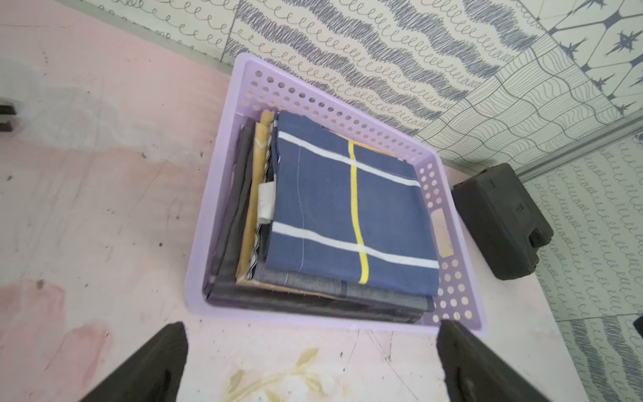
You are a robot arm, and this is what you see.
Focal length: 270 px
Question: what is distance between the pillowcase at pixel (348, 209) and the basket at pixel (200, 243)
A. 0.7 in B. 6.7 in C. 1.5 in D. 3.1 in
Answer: B. 6.7 in

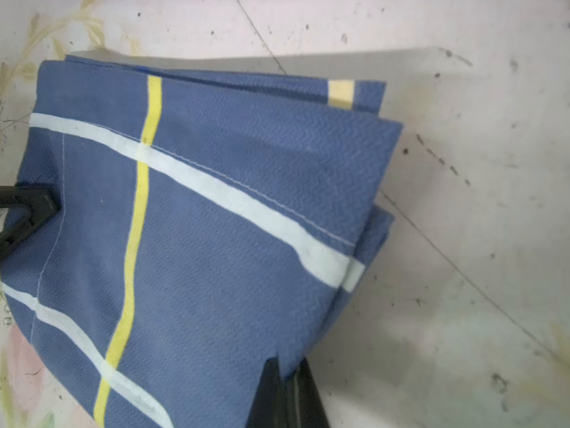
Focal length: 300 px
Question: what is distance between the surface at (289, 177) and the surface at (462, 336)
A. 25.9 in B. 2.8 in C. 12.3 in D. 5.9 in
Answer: B. 2.8 in

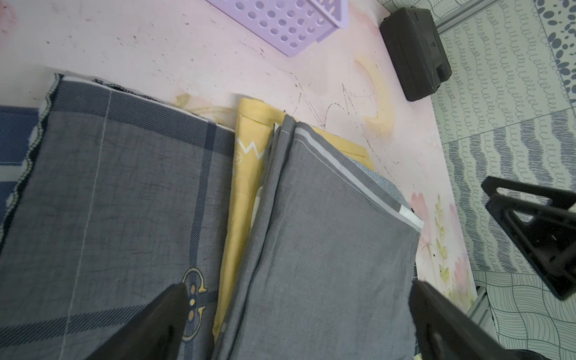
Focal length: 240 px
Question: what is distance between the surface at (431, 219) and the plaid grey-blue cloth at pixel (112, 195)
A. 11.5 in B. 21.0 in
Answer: B. 21.0 in

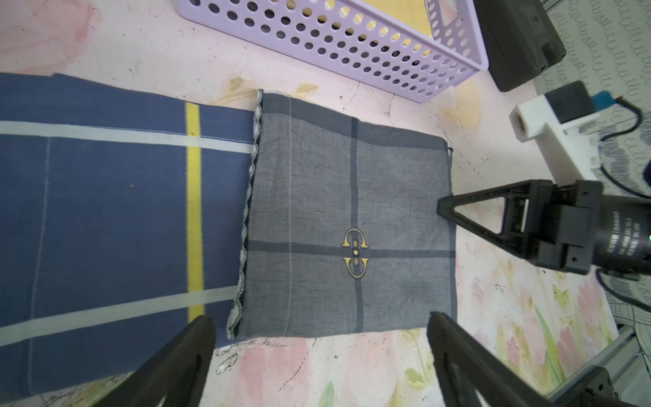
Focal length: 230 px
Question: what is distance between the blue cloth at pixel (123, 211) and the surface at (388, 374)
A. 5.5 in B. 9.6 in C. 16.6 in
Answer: B. 9.6 in

